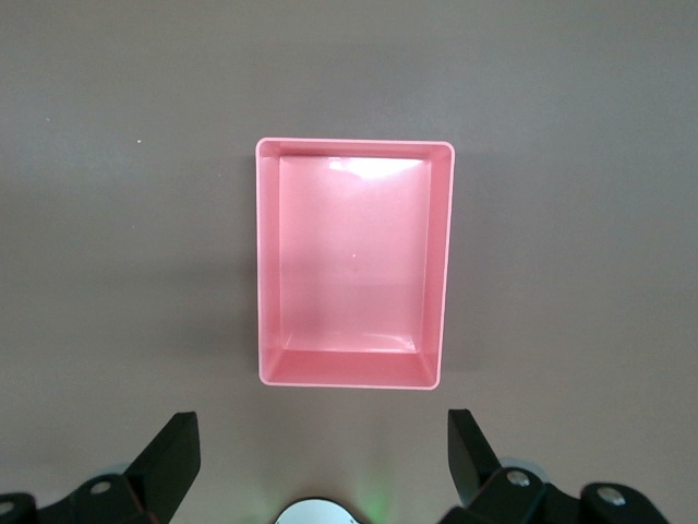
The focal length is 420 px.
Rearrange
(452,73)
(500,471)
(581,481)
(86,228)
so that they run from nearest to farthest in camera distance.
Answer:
1. (500,471)
2. (452,73)
3. (86,228)
4. (581,481)

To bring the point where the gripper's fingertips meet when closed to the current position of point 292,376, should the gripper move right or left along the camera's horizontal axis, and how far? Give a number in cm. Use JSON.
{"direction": "left", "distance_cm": 7.1}

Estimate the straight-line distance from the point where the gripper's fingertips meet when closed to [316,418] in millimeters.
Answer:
555

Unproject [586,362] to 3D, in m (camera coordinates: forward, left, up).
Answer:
(0.655, -0.367, -0.155)

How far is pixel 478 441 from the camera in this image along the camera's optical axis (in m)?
0.124

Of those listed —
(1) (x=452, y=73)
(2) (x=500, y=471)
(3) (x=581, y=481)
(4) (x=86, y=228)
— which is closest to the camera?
(2) (x=500, y=471)

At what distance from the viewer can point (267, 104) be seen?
1.946 ft

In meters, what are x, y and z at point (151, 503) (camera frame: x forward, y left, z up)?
(0.115, 0.055, -0.066)

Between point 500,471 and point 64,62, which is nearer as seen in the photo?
point 500,471

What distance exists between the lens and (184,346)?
0.664 m

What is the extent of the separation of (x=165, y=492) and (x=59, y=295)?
665 mm

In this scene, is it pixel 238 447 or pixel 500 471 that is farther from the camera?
pixel 238 447

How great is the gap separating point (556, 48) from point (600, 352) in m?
0.452

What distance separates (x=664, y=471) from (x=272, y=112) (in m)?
0.841

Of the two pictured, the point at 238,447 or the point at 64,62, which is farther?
the point at 238,447

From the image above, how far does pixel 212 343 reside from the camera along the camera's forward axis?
26.05 inches

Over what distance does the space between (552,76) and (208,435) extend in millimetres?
754

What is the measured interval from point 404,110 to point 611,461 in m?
0.652

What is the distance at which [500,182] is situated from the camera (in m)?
0.607

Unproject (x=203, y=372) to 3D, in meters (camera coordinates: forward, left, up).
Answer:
(0.672, 0.237, -0.174)

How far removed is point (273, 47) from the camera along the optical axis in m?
0.579

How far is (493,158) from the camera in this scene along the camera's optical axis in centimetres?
60.0

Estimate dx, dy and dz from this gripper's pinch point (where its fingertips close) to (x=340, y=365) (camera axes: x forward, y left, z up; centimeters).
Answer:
(45.7, 0.5, -8.9)

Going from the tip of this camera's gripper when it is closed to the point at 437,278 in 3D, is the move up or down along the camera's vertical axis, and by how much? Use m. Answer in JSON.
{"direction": "up", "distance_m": 0.039}

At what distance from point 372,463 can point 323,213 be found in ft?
1.372

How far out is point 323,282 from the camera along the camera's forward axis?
2.104 ft

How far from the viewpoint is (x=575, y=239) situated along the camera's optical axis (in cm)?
62.0
